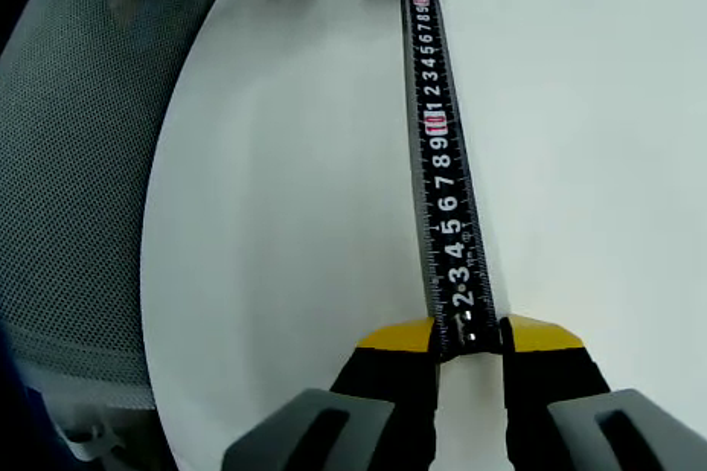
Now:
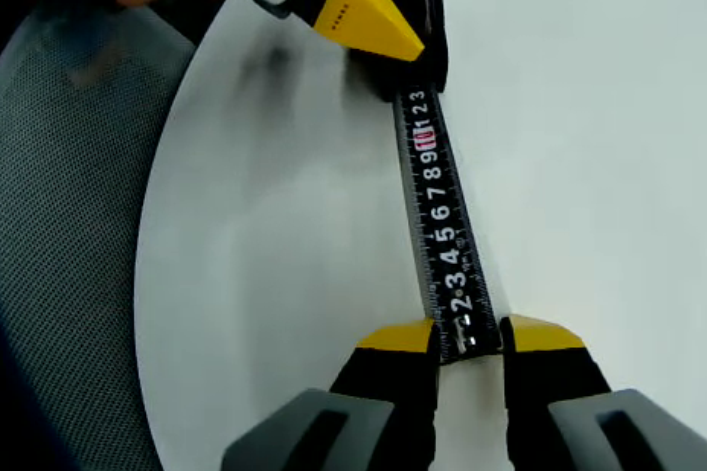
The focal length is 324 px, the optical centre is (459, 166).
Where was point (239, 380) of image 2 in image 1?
[243, 206]
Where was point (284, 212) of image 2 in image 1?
[307, 67]
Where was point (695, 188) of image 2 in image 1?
[657, 69]
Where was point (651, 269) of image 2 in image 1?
[613, 117]
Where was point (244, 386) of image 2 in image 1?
[246, 210]
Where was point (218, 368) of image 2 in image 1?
[225, 199]
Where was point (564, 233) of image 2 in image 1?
[535, 79]
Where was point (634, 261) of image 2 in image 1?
[597, 108]
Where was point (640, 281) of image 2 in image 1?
[603, 124]
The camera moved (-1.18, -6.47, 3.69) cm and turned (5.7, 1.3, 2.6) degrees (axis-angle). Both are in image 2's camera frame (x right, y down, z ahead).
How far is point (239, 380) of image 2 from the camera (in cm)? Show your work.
Same point in image 1: (243, 206)
Lens distortion: too large to triangulate
Estimated depth ≈ 10.7 cm
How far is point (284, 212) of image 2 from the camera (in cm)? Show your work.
Same point in image 1: (307, 67)
Lens distortion: too large to triangulate
Estimated depth ≈ 15.2 cm
